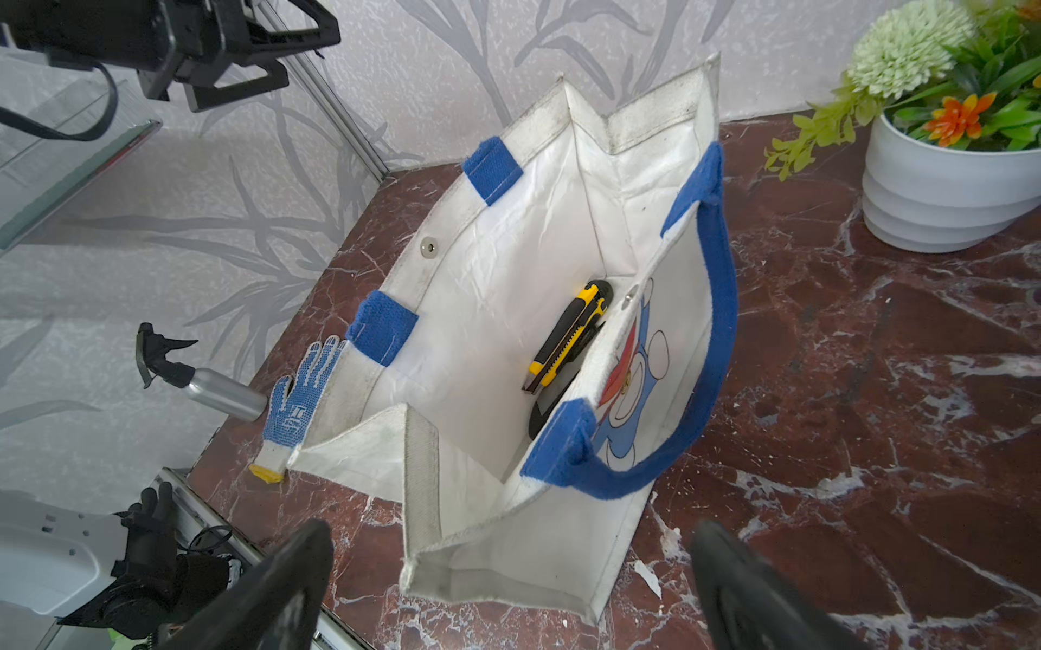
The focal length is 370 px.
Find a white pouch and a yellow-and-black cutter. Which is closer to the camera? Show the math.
White pouch: pixel (623, 177), depth ~ 27.2 cm
Yellow-and-black cutter: pixel (572, 332), depth ~ 41.1 cm
Depths: 27.2 < 41.1
Closer to the camera: white pouch
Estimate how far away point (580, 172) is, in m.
0.327
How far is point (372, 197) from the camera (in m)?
0.850
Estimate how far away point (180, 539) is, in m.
0.542
